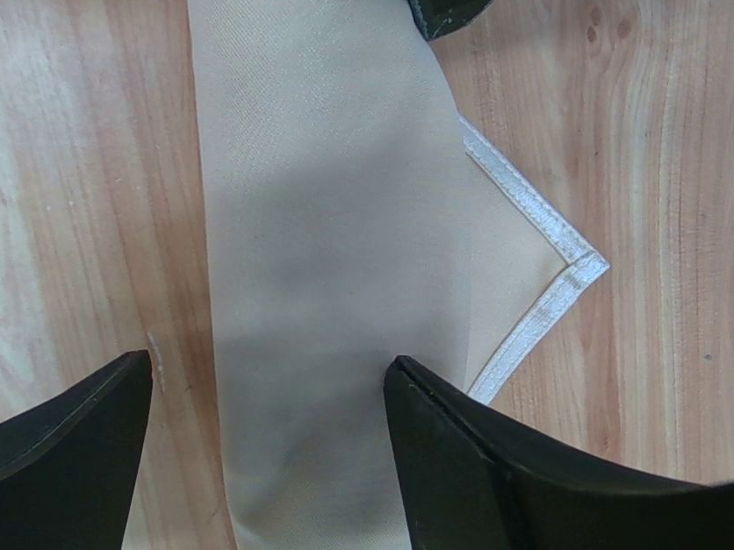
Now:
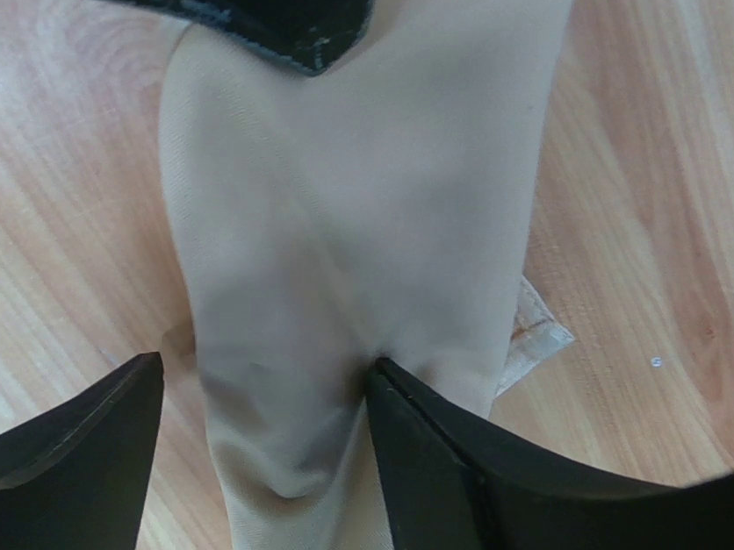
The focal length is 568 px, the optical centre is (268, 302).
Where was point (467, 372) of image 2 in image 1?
hidden
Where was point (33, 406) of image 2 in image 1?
[57, 375]
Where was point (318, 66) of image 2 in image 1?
moved
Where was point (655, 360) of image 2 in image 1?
hidden
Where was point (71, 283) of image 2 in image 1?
[149, 265]
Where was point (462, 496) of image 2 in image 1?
on the gripper
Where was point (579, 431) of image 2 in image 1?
hidden
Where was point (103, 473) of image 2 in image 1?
on the gripper
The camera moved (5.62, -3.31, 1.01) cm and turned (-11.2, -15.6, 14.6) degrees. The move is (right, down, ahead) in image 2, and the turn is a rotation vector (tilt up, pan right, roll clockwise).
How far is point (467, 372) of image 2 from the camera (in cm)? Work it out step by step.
Match in image 1: hidden, so can't triangulate
Depth by eye ≈ 15.0 cm
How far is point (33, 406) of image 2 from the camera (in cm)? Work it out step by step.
Match in image 1: (57, 375)
Lens distortion: small
With the camera's turn undone = (57, 375) rotated by (11.2, 15.6, -14.6) degrees = (230, 292)
Shift in x = 230 - 33 = 197 px
Pixels from centre = 230 - 268 = -38 px
Depth = (focal length · move right - pixels from centre · move ahead) / shift = (568 · 5.62 - (-38) · 1.01) / 197 = (3192.16 - (-38.38)) / 197 = 3230.54 / 197 = 16.4 cm
